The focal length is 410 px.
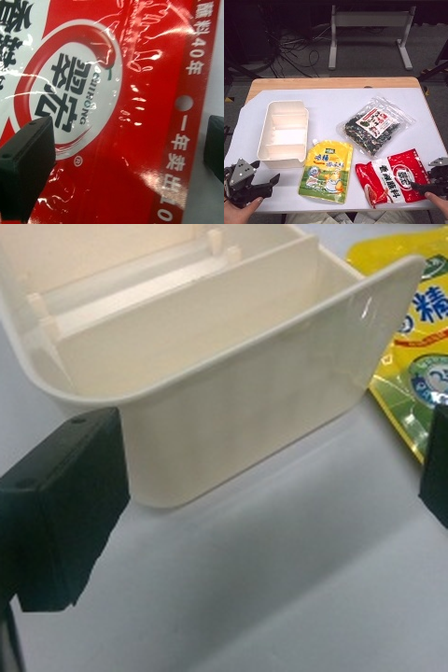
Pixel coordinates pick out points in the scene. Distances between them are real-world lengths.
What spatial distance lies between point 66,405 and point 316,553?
11.5 centimetres

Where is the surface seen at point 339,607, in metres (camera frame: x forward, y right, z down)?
(0.153, 0.044, 0.061)

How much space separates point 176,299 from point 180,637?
0.132 m

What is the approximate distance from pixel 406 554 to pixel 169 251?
246 mm

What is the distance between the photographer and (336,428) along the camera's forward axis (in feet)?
0.651

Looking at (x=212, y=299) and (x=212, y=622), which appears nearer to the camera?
(x=212, y=622)

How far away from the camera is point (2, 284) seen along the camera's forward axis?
0.461ft

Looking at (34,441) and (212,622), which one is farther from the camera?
(34,441)

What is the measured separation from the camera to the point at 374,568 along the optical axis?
16.0cm

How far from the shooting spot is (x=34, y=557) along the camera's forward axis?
0.241 feet

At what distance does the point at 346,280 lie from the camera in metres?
0.185

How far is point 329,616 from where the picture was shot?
151mm

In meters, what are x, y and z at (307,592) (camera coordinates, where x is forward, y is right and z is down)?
(0.157, 0.033, 0.057)

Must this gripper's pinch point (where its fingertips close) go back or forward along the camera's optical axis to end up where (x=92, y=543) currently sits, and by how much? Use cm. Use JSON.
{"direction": "back", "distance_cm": 2.2}

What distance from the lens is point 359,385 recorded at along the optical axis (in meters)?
0.180

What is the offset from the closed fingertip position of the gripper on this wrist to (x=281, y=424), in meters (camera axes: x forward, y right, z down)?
(0.055, 0.011, -0.005)

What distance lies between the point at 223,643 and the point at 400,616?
6.8 cm

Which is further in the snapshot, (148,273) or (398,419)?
(148,273)

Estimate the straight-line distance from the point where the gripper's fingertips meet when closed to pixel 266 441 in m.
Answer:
0.062

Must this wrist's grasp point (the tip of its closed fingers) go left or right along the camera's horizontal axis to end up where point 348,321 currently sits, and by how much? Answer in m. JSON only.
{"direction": "right", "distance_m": 0.028}

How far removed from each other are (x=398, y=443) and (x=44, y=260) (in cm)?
22.8

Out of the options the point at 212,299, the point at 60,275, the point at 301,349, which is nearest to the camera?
the point at 301,349

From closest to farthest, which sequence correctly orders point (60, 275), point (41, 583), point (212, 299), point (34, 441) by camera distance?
point (41, 583)
point (212, 299)
point (34, 441)
point (60, 275)

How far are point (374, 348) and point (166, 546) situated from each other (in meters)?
0.116

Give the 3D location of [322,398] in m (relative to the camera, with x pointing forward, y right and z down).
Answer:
(0.165, 0.041, -0.020)

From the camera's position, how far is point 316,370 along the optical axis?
0.142m

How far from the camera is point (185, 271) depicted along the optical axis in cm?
27.0
